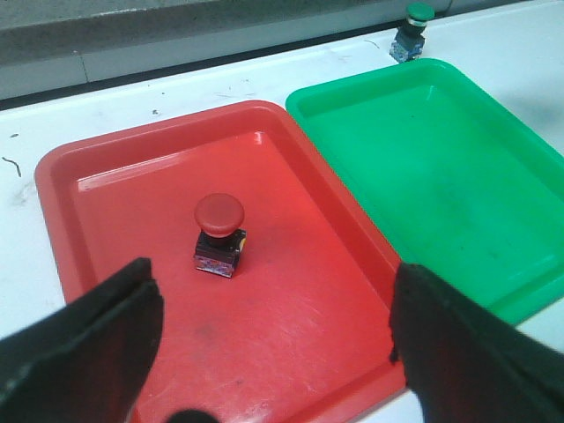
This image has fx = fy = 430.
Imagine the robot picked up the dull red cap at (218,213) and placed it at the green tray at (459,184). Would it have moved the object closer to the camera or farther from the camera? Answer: farther
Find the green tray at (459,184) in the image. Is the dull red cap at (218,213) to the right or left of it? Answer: left
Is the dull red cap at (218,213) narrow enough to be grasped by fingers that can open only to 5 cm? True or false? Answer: true
